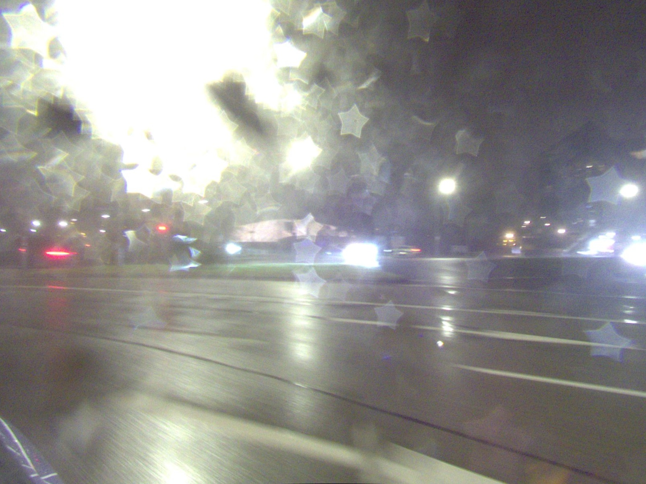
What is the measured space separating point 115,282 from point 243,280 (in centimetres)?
435

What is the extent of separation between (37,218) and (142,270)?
27.8ft

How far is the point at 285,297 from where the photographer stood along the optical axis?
10.6 m

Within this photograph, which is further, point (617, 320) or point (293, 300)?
point (293, 300)

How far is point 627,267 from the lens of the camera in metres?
15.8

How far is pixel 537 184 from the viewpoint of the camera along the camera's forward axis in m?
61.3

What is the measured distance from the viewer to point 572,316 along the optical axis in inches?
294

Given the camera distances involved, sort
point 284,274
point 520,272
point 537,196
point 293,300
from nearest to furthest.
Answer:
1. point 293,300
2. point 284,274
3. point 520,272
4. point 537,196

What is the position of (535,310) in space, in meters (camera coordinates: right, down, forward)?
(4.43, 1.39, 8.28)

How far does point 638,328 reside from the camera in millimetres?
6479

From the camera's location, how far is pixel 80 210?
19509 mm

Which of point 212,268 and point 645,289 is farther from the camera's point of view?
point 212,268

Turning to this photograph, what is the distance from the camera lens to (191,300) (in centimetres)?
1046

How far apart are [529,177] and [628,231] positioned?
52061 mm

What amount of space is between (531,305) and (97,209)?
19.2 metres

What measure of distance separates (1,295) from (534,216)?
207 ft

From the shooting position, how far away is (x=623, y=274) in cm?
1568

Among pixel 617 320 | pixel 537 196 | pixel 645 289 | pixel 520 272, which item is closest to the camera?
pixel 617 320

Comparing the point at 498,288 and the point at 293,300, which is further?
the point at 498,288

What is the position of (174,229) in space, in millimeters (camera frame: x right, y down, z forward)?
(-13084, -1039, 36087)

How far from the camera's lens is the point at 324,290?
39.9 feet

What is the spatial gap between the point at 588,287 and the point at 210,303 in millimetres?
10967

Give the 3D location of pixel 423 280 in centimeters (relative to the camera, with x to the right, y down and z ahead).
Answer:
(366, 137, 1457)
